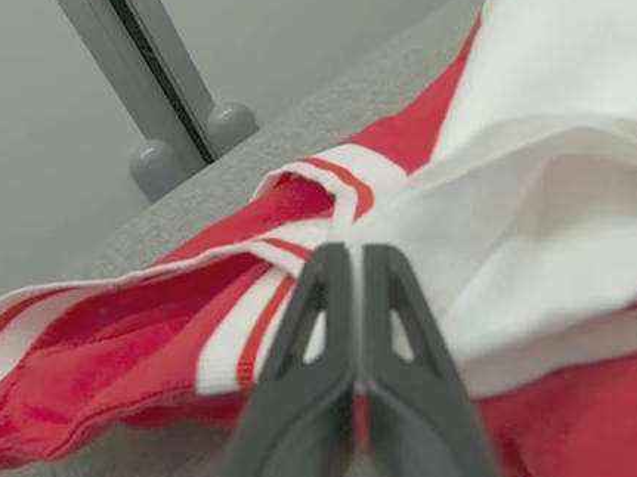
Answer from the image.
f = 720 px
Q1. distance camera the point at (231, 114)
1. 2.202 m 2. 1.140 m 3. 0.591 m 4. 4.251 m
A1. 3. 0.591 m

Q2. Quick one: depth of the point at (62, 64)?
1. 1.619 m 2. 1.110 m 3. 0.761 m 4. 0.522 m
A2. 4. 0.522 m

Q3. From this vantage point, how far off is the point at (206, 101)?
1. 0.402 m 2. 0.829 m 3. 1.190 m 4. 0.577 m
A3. 4. 0.577 m

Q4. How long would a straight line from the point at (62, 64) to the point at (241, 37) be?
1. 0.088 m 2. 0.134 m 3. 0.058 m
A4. 2. 0.134 m

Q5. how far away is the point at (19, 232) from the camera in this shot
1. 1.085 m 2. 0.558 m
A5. 2. 0.558 m

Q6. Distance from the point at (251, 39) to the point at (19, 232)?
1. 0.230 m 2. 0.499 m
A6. 1. 0.230 m

